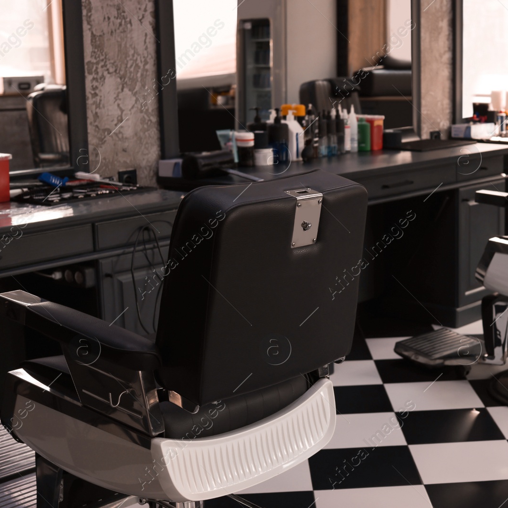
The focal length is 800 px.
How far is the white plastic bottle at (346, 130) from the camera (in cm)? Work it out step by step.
Edge pixels: (345, 108), (348, 152)
True size ≈ 20.6 cm
Size in the image = √((348 - 345)² + (152 - 108)²) = 44 px
Depth = focal length · true size / size in the image = 800 · 20.6 / 44 = 374.5 cm
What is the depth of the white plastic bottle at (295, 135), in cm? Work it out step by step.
Edge pixels: (291, 109), (299, 160)
True size ≈ 22.1 cm
Size in the image = √((299 - 291)² + (160 - 109)²) = 52 px
Depth = focal length · true size / size in the image = 800 · 22.1 / 52 = 340.0 cm
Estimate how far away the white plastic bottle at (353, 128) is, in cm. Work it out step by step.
Edge pixels: (351, 103), (354, 152)
True size ≈ 22.9 cm
Size in the image = √((354 - 351)² + (152 - 103)²) = 49 px
Depth = focal length · true size / size in the image = 800 · 22.9 / 49 = 373.9 cm
